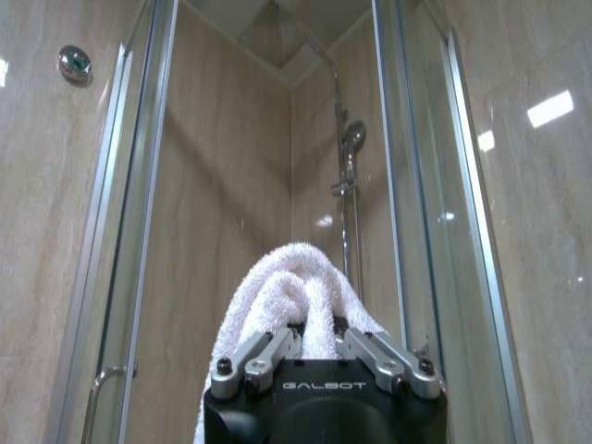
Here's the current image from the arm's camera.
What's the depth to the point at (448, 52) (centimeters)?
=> 106.7 centimeters
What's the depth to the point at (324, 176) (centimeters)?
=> 144.6 centimeters
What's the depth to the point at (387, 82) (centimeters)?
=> 75.0 centimeters
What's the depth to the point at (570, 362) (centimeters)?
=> 71.0 centimeters
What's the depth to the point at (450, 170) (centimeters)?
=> 91.2 centimeters
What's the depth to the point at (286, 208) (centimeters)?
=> 156.7 centimeters
